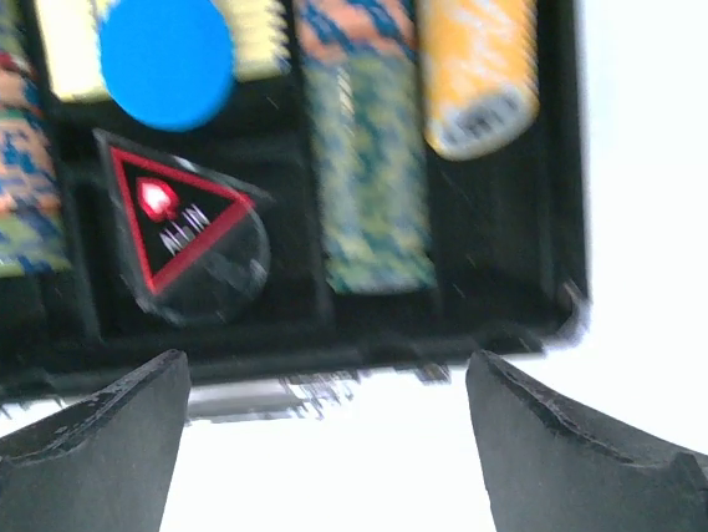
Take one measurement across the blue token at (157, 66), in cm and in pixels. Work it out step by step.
Actual span: about 4.9 cm
Endpoints: (101, 66), (233, 66)
Apparent span = 233 - 101 = 132 px
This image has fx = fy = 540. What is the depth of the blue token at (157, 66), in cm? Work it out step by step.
Distance from the camera = focal length * actual span / apparent span = 540 * 4.9 / 132 = 20.0 cm
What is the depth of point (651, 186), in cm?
22.5
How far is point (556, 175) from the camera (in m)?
0.197
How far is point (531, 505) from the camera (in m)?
0.101
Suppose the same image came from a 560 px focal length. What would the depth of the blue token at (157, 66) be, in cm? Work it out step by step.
Distance from the camera = focal length * actual span / apparent span = 560 * 4.9 / 132 = 20.8 cm
